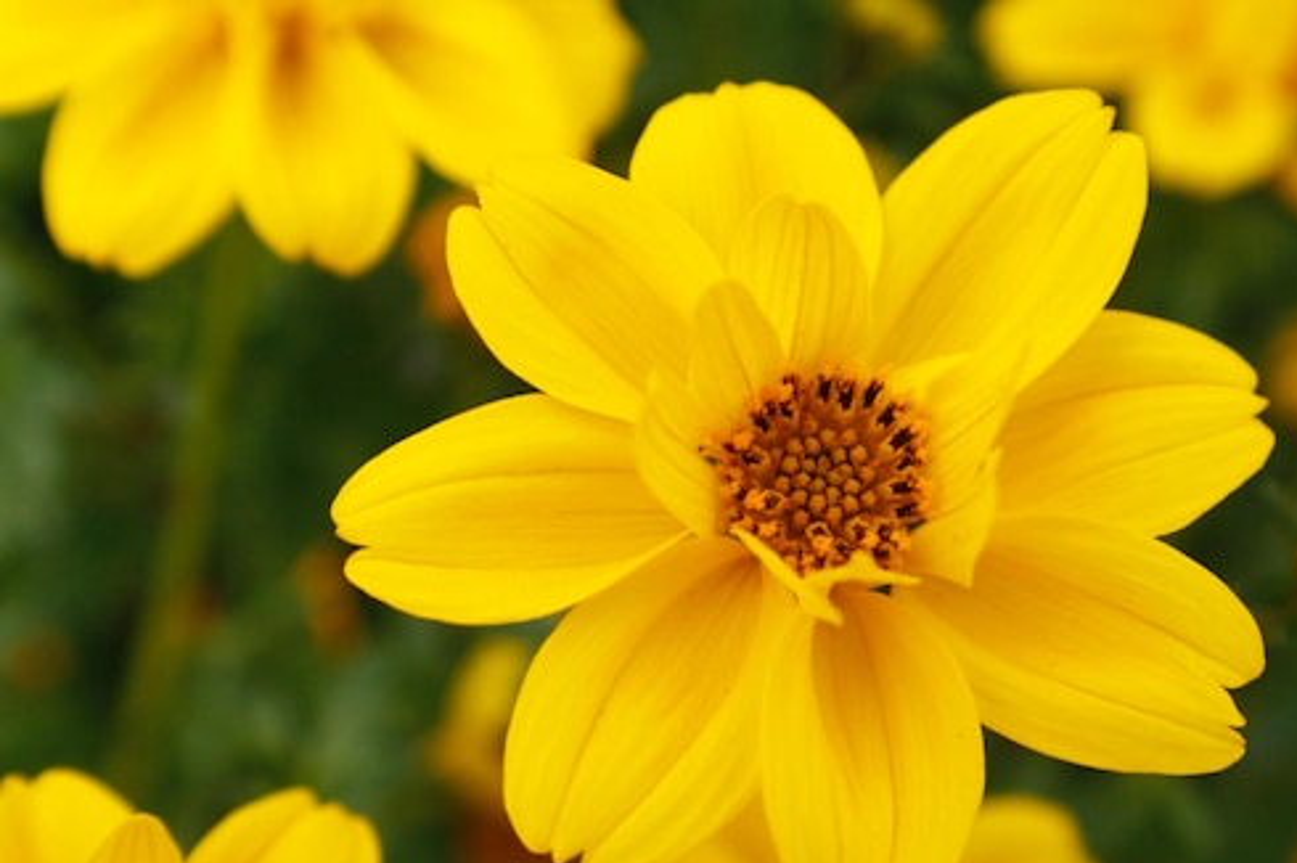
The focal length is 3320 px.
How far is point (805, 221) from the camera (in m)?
0.144
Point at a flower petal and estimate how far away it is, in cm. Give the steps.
Position in the image: (501, 514)
Edges: (342, 536), (649, 493)
Size in the image = √((649 - 342)² + (536 - 493)²) = 310 px
Real size ≈ 1.4 cm
Depth = focal length × real size / size in the image = 3320 × 1.4 / 310 = 15.0 cm
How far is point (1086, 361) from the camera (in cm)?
15.1
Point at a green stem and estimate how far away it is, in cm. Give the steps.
Position in the image: (181, 522)
Edges: (133, 798), (239, 231)
Size in the image = √((239 - 133)² + (798 - 231)²) = 577 px
Real size ≈ 3.4 cm
Depth = focal length × real size / size in the image = 3320 × 3.4 / 577 = 19.6 cm
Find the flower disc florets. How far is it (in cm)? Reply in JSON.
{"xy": [824, 472], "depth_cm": 15.0}
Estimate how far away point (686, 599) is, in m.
0.149
